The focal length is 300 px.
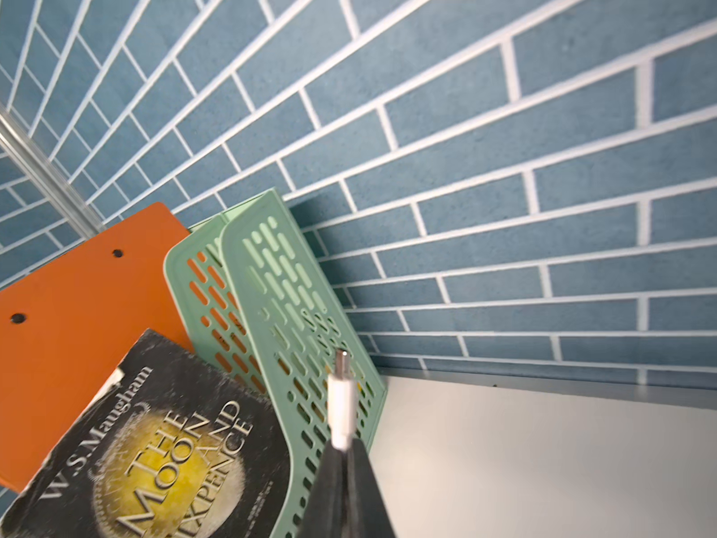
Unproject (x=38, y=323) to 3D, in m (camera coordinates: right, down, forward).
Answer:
(-0.264, 0.042, 0.227)

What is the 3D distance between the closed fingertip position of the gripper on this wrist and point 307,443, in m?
0.205

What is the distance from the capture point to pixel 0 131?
1.528 ft

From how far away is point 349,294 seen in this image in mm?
398

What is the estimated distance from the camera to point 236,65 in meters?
0.277

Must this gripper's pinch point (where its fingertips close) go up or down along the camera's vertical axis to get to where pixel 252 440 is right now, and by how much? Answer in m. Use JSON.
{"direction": "down", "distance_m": 0.093}

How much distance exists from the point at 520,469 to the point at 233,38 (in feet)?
1.442

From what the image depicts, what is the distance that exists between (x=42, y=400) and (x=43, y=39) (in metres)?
0.408

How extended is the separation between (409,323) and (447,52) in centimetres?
26.5

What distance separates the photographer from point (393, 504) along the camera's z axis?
28.9cm

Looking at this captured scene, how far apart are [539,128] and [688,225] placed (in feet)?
0.378

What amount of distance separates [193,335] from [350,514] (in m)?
0.260

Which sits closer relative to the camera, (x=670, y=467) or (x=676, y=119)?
(x=676, y=119)

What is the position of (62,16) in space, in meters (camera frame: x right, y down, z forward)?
(-0.332, -0.263, 0.321)

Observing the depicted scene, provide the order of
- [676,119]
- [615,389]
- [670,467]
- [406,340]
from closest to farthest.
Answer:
[676,119], [670,467], [615,389], [406,340]

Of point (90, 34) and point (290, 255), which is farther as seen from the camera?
point (90, 34)

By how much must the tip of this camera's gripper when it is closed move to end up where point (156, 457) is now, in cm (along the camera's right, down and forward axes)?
(-15.5, 8.7, 13.1)

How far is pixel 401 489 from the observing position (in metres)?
0.297

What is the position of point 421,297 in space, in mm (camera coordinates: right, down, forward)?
(71, 31, 353)

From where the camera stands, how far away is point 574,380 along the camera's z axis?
0.331 m

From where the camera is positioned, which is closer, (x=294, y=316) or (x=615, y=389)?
(x=294, y=316)

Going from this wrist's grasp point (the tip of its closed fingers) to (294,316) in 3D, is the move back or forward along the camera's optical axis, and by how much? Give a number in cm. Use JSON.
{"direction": "forward", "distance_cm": 18.1}

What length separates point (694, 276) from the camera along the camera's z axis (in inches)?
9.28

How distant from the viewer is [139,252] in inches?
11.56

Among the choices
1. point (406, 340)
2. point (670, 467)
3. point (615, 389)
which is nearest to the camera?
point (670, 467)

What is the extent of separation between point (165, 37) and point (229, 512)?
412 millimetres

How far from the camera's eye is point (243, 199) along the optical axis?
0.369 m
